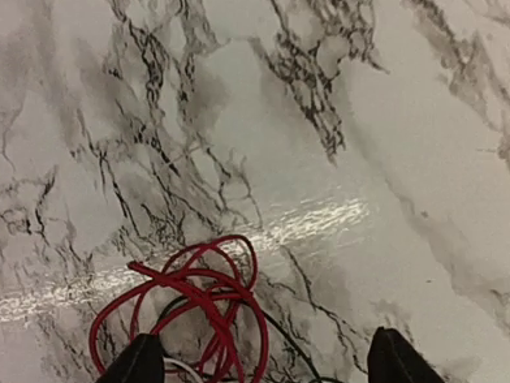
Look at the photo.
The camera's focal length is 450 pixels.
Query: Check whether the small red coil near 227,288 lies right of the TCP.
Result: nope
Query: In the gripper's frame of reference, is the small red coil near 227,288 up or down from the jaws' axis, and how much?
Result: 0.060m down
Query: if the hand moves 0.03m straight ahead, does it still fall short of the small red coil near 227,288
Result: yep
